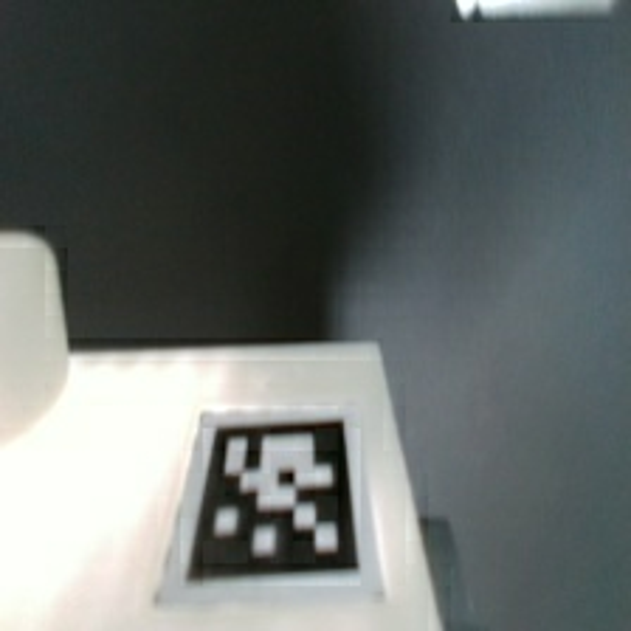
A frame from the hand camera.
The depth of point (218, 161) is 91 millimetres.
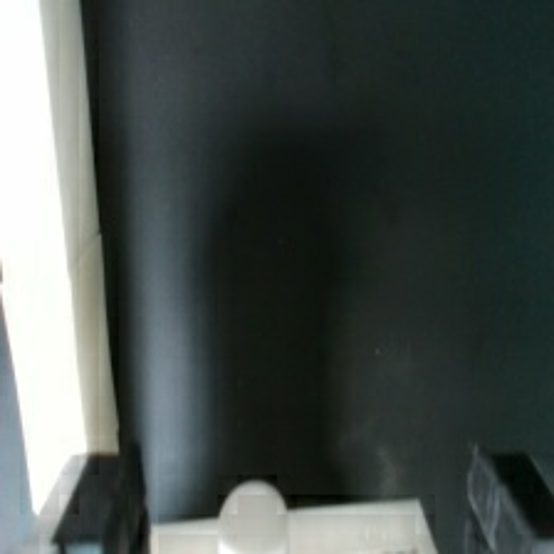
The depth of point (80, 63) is 138 millimetres.
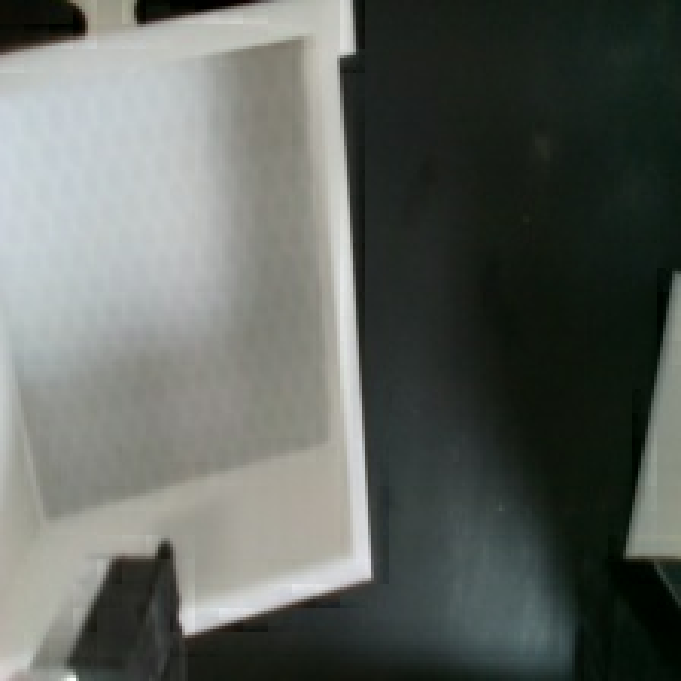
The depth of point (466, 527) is 184 millimetres.
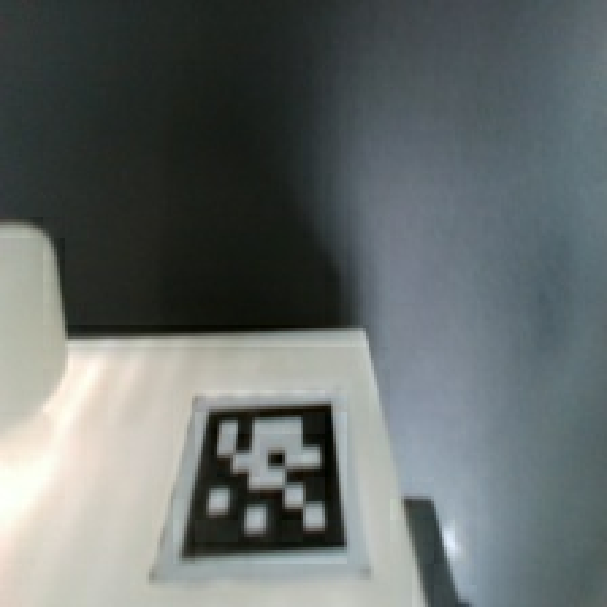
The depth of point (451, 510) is 97 millimetres.
